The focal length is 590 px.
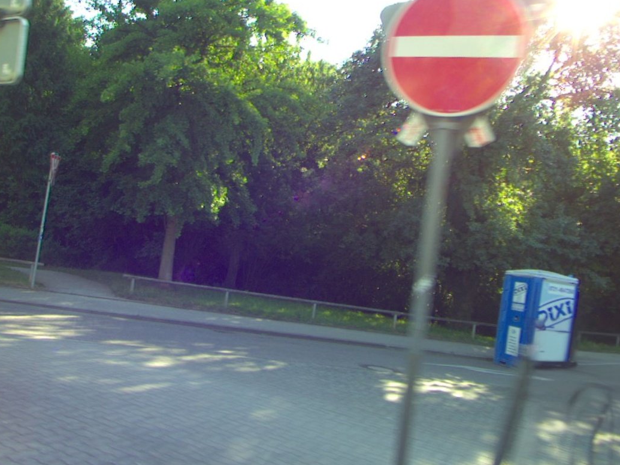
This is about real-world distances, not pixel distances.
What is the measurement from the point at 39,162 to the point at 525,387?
1196 centimetres

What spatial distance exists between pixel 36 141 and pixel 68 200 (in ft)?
38.5

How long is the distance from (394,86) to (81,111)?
16309 mm

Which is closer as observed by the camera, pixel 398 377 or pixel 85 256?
pixel 398 377

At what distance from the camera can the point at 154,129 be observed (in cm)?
1433

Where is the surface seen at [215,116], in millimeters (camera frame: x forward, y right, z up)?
(15344, -2485, 2913)

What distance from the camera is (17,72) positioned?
392 centimetres

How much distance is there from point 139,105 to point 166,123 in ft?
2.61

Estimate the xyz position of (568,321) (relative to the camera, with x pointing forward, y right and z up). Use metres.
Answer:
(14.56, 5.86, -1.98)

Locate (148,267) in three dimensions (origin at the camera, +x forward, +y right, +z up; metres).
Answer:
(26.68, -7.54, -1.56)

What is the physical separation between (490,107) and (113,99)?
13.2 meters

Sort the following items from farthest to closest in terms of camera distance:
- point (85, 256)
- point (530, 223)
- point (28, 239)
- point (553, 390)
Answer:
point (85, 256) → point (28, 239) → point (530, 223) → point (553, 390)

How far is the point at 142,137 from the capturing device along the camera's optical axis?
14865mm

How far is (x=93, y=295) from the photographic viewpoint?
14313mm

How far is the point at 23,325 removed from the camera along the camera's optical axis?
8.93m

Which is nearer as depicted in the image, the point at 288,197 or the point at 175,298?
the point at 175,298

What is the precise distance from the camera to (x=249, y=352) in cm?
1016

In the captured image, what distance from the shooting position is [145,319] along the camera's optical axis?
12575 millimetres

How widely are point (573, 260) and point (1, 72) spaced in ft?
62.2

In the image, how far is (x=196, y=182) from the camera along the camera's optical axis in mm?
16143

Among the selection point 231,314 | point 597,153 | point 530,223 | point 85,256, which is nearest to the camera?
point 231,314

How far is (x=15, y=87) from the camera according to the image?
13.1 ft

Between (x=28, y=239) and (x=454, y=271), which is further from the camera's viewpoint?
(x=28, y=239)
